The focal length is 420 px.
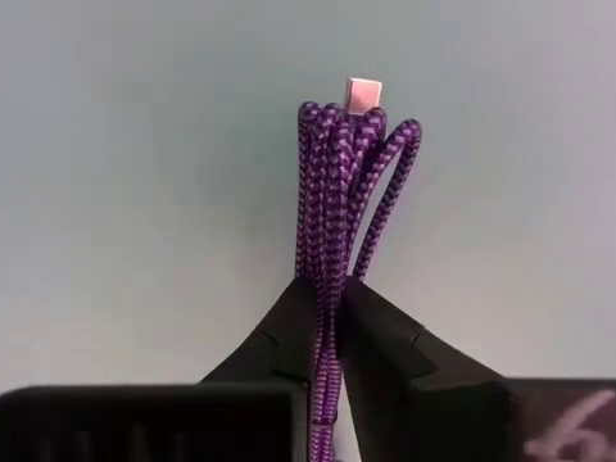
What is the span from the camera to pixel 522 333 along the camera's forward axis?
0.13 m

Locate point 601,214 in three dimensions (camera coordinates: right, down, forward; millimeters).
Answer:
(80, -4, 116)

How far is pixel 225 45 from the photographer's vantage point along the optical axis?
10.2cm

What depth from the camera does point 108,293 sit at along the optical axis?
129mm

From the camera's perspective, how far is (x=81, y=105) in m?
0.11

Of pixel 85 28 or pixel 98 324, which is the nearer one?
pixel 85 28

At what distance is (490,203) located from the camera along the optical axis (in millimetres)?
115

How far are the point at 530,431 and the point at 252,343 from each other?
0.144ft

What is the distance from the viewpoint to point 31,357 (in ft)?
0.46

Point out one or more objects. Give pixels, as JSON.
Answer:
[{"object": "purple cable", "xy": [338, 193]}]

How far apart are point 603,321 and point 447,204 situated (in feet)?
0.20

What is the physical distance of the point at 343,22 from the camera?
0.326 ft

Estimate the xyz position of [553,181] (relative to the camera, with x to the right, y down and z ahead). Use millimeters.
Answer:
(65, -13, 113)

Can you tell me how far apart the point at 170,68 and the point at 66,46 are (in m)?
0.03

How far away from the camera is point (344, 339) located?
9.2 centimetres

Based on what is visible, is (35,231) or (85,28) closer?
(85,28)

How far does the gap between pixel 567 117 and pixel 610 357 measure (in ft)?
0.26
